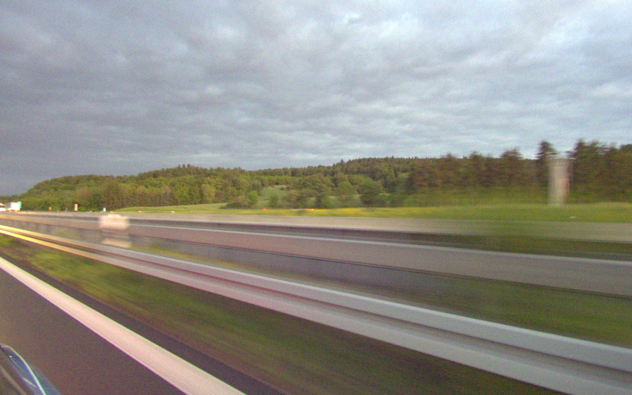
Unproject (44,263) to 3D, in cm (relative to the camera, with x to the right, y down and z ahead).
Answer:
(-687, 161, 884)

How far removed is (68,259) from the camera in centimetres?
917

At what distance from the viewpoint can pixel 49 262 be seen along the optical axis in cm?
905

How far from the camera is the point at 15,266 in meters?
8.74

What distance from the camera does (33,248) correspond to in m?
12.3

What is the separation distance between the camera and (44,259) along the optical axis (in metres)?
9.20

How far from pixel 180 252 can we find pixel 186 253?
50 cm

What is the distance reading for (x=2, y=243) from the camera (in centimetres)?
1337

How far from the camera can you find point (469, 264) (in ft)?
31.5

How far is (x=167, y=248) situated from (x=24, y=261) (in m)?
3.71

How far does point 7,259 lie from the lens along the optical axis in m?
9.79

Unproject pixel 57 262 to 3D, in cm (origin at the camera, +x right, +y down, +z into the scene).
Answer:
(-663, 161, 895)

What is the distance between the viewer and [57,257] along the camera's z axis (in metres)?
9.61

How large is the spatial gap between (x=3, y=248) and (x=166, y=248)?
699 centimetres

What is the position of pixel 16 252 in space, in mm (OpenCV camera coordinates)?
(-9818, 1755, 11398)
